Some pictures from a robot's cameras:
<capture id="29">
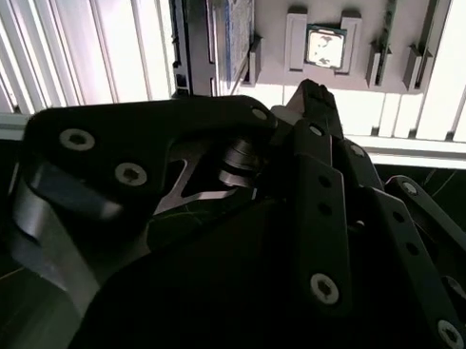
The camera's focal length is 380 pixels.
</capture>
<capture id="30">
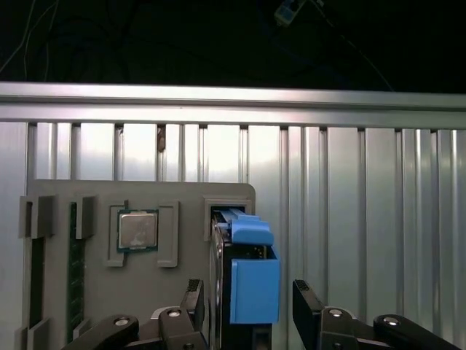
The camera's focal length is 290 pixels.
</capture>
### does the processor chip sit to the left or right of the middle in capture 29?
right

